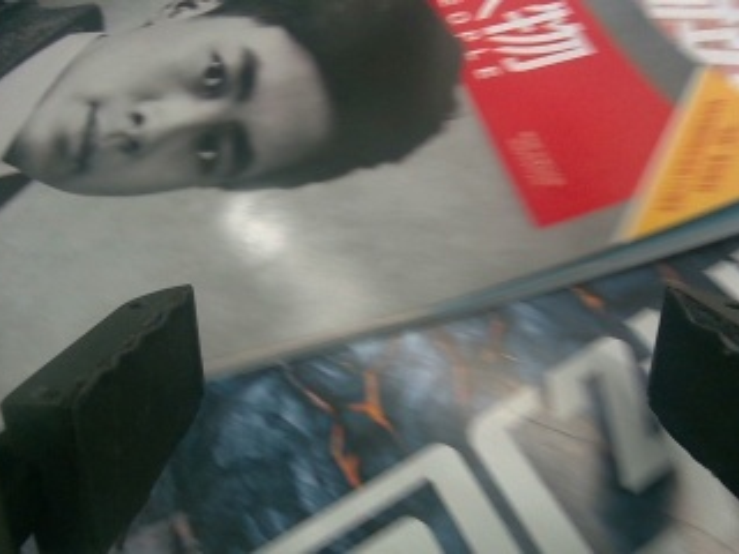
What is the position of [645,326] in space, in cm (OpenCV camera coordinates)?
(6.1, 1.1, 10.9)

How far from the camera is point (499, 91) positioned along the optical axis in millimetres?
151

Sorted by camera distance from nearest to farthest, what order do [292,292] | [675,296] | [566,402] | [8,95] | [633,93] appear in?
[675,296], [566,402], [292,292], [633,93], [8,95]

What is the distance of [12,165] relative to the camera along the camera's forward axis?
6.34 inches

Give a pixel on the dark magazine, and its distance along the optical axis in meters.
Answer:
(493, 462), 0.100 meters

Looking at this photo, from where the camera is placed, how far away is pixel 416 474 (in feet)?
0.33

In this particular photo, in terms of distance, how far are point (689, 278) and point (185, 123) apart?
5.81 inches

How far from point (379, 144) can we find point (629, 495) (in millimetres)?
106

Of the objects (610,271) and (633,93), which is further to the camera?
(633,93)

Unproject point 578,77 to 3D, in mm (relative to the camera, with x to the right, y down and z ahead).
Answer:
(64, -61, 151)

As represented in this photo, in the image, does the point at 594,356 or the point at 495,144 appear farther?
the point at 495,144

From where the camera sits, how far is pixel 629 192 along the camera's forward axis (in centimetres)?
12.8

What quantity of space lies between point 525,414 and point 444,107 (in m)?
0.09

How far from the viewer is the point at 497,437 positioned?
0.334 ft

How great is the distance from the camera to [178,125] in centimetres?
15.9

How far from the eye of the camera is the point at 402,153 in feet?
0.47

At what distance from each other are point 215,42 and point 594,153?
134mm

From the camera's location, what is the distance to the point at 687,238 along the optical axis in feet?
0.39
